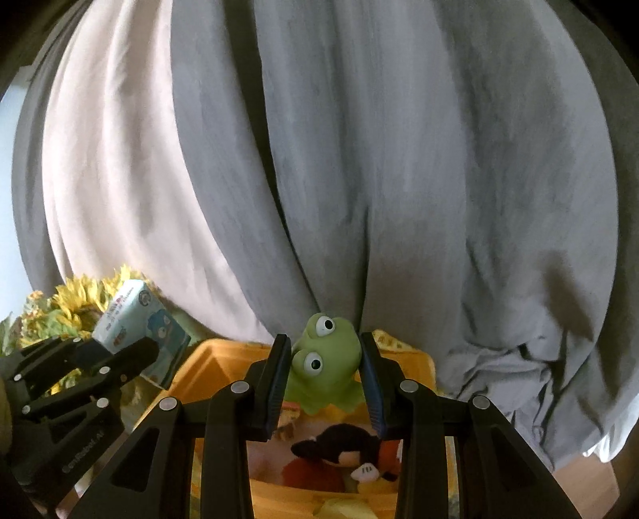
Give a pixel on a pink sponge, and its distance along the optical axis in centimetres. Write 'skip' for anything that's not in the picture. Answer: skip
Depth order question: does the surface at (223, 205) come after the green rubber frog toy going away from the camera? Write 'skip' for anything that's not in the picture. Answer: yes
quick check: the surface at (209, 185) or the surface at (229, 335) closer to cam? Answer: surface at (209, 185)
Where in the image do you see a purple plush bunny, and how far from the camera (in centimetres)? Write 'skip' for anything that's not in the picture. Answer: skip
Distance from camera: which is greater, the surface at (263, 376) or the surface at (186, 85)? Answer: surface at (186, 85)
